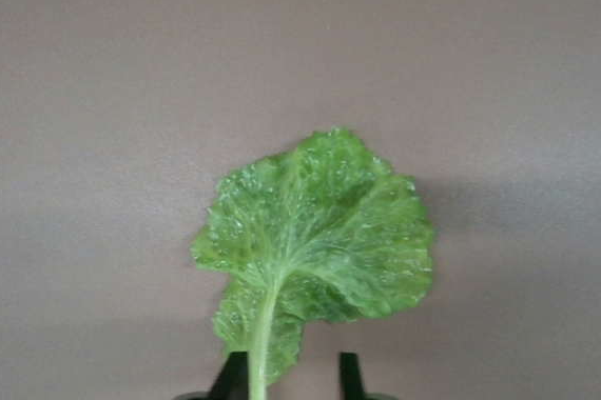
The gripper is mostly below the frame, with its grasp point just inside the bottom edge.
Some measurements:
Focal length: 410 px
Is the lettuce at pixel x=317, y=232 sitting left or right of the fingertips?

Right

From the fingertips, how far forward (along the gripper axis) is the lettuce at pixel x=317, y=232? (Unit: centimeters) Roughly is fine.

7cm

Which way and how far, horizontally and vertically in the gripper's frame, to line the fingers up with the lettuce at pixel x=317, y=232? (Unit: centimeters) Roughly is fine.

1cm right / 6cm up

